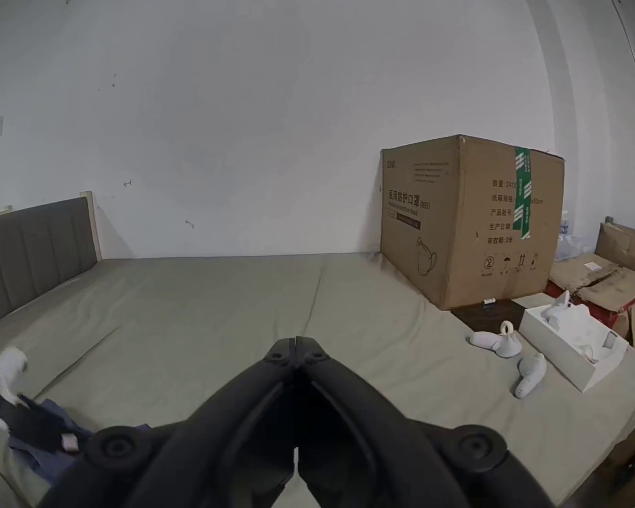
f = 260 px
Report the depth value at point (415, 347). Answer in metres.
0.558m.
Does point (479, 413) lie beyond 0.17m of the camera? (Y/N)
Y.
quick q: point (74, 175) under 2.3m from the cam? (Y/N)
Y.
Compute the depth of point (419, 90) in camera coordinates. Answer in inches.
42.3in.
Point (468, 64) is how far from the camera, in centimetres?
104.0cm.
